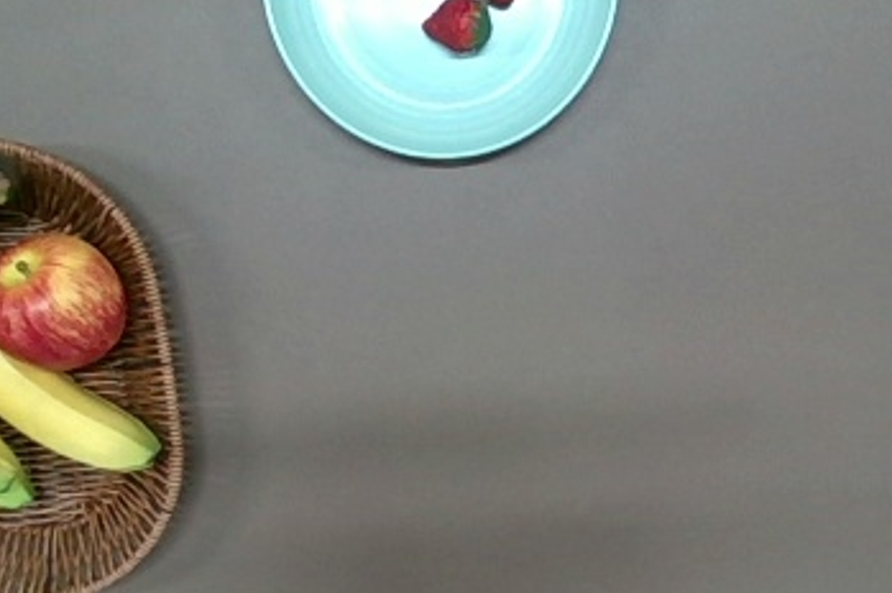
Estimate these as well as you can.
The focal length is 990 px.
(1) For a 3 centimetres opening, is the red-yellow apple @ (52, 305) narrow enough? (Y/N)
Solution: N.
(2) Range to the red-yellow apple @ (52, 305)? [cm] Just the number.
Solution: 52.9
